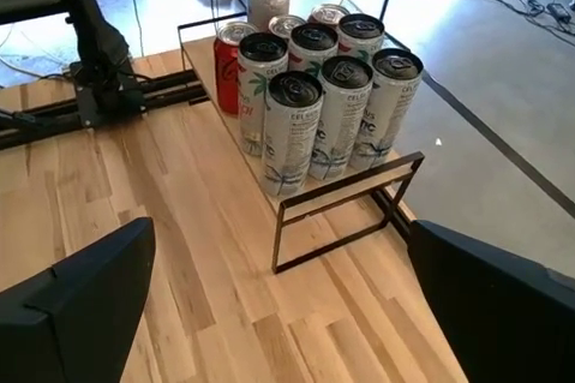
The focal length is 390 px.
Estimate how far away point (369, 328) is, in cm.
53.4
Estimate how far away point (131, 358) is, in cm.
50.2
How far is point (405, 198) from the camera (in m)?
1.726
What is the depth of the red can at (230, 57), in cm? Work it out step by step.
True size ≈ 12.1 cm
Endpoints: (219, 105), (239, 22)
Apparent size = √((239 - 219)² + (105 - 22)²) = 85 px
Depth = focal length × true size / apparent size = 390 × 12.1 / 85 = 55.5 cm
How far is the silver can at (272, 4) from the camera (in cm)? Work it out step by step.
True size ≈ 6.4 cm
Endpoints: (247, 4), (288, 4)
Apparent size = 288 - 247 = 41 px
Depth = focal length × true size / apparent size = 390 × 6.4 / 41 = 60.9 cm
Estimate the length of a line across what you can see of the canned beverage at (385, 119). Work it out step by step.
True size ≈ 14.4 cm
Endpoints: (376, 164), (401, 49)
Apparent size = √((401 - 376)² + (164 - 49)²) = 118 px
